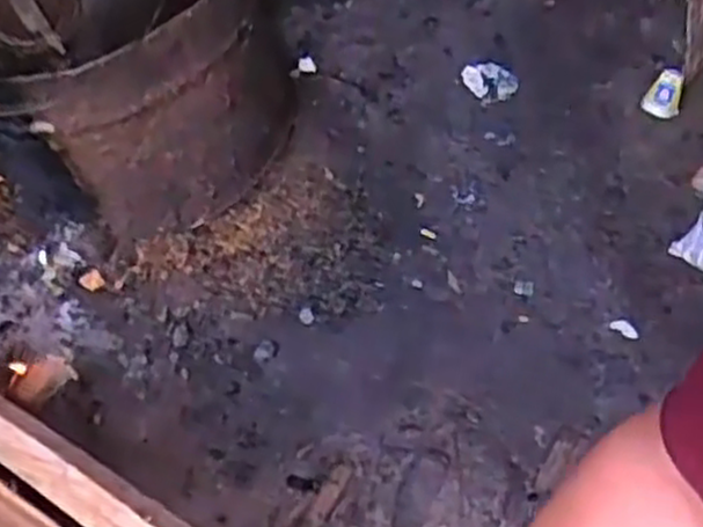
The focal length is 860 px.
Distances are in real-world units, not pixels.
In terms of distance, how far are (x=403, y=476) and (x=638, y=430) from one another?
2.951ft

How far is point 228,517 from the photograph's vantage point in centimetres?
134.0

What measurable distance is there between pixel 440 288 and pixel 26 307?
699 millimetres

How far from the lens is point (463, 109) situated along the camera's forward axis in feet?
5.63

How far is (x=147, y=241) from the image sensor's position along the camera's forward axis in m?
1.50

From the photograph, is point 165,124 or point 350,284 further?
point 350,284

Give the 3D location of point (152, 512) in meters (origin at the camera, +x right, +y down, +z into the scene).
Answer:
(-0.230, 0.287, 1.043)

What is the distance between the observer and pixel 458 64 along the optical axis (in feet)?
5.88

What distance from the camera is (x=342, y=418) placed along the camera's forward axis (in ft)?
4.63

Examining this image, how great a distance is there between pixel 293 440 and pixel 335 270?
0.31 meters

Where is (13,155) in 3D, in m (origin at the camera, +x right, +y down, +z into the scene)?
(-0.550, -0.177, 1.426)

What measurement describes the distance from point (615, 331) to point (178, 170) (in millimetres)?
773

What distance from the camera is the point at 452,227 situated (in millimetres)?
1550

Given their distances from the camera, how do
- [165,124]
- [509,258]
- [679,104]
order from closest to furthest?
1. [165,124]
2. [509,258]
3. [679,104]

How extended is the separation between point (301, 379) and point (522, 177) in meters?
0.57

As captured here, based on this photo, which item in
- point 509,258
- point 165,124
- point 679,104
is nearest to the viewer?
point 165,124

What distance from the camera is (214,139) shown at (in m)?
1.43

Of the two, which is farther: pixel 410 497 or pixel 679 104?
pixel 679 104

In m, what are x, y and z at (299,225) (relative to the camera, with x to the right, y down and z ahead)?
(-0.094, -0.070, 1.571)

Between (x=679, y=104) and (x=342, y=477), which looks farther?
(x=679, y=104)

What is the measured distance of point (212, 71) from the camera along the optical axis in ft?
4.46

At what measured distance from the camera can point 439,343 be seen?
1443mm

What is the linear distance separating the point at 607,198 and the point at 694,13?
0.40m
